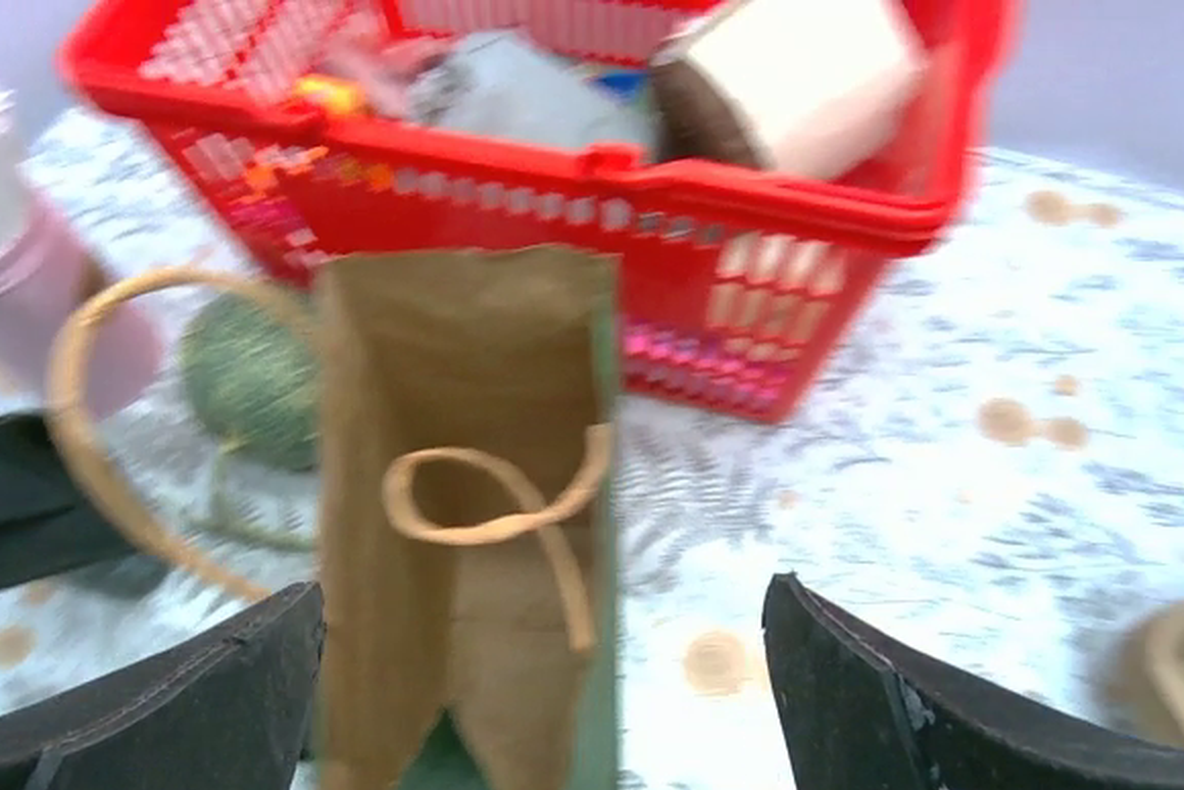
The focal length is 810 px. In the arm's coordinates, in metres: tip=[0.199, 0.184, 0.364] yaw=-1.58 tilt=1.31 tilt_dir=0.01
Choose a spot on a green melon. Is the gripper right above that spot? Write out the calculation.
Green melon: pixel (248, 368)
Where the gripper would land: (591, 788)
Gap right in the image ≈ -0.193 m
Gap up in the image ≈ 0.222 m
Image right, in the arm's axes = (cos(yaw), sin(yaw)) = (cos(-1.58), sin(-1.58)) = (-0.009, -1.000)
Image up, in the arm's axes = (-sin(yaw), cos(yaw)) = (1.000, -0.009)
Move = gap right × image right + gap up × image up = -0.193 × (-0.009, -1.000) + 0.222 × (1.000, -0.009) = (0.224, 0.191) m
Goal = tip + move = (0.199, 0.184) + (0.224, 0.191) = (0.423, 0.375) m
Length of the move = √(0.224² + 0.191²) = 0.294 m
Lined up (within 0.02 m)? 0.294 ≥ 0.02, so no
